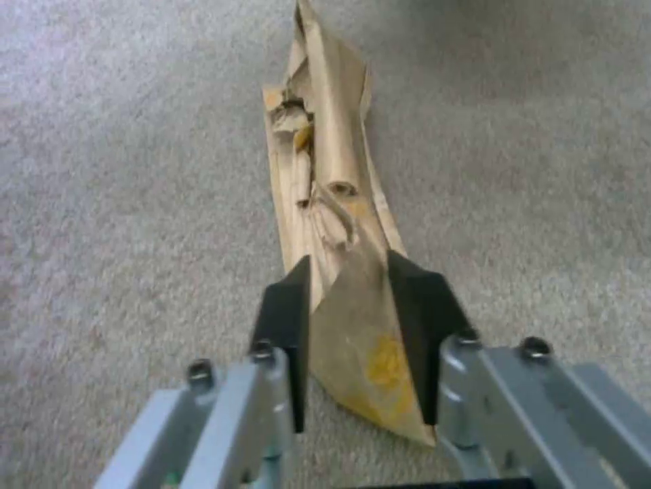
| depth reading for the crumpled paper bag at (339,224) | 0.13 m. |
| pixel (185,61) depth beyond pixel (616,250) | 0.07 m. |
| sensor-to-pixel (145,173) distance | 0.22 m. |
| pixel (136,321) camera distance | 0.18 m. |
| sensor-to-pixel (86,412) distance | 0.16 m. |
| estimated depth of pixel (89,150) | 0.23 m. |
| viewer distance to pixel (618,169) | 0.22 m. |
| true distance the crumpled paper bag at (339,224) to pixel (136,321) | 0.13 m. |
